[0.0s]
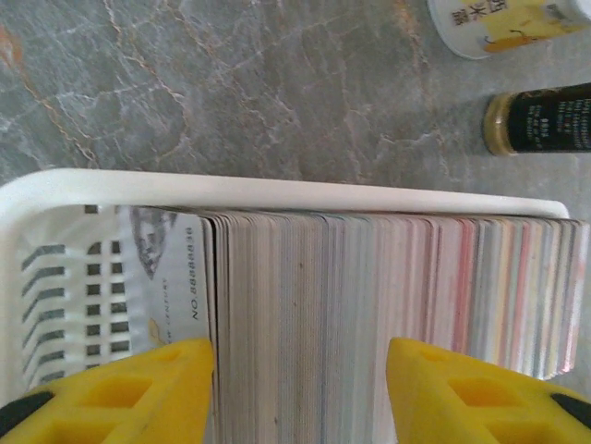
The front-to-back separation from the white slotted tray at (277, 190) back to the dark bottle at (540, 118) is 8 cm.
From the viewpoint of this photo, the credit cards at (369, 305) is 12 cm away.
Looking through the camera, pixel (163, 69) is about 13 cm away.
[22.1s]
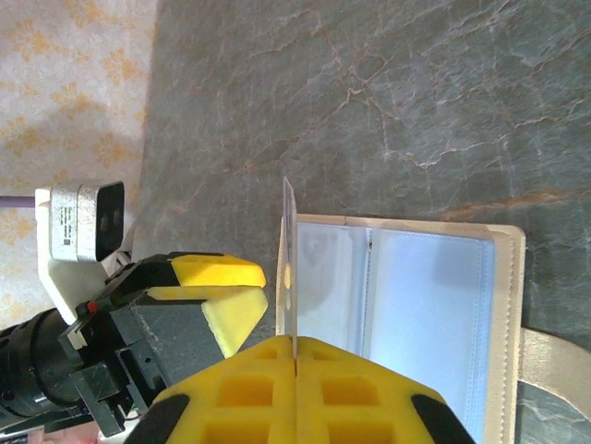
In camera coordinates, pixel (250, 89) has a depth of 33 cm.
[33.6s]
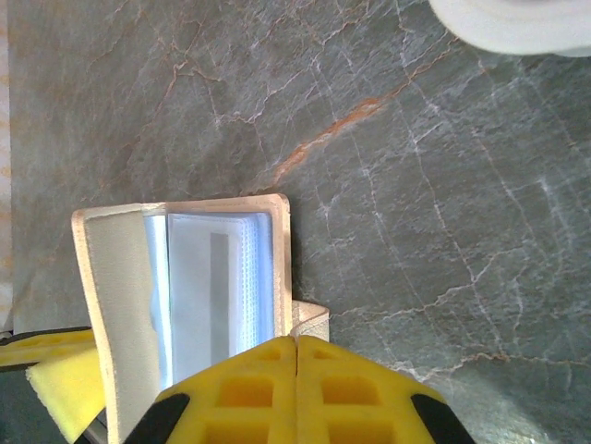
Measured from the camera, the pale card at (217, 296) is 14 cm away.
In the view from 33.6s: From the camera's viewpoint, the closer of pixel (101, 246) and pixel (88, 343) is pixel (101, 246).
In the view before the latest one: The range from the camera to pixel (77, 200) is 18 cm.
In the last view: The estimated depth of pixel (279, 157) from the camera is 15 cm.
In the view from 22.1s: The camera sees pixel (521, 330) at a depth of 15 cm.
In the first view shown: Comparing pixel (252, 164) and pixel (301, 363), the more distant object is pixel (252, 164).
